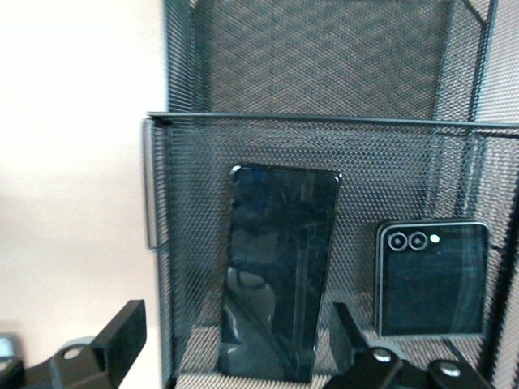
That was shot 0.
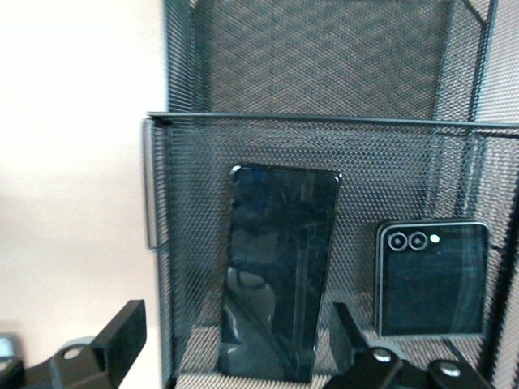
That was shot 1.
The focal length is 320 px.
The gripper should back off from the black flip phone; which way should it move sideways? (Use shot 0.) left
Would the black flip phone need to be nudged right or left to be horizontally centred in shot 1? left
